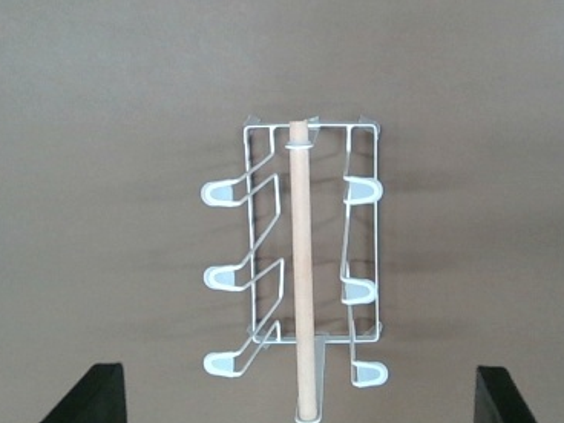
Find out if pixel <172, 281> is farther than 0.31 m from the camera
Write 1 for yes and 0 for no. 1
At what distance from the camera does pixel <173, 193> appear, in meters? 0.622 m.
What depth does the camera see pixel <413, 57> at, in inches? 22.4 in.
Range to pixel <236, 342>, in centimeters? 65.1 cm.
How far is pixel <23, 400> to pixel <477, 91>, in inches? 23.2 in.
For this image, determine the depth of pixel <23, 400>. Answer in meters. 0.690 m.
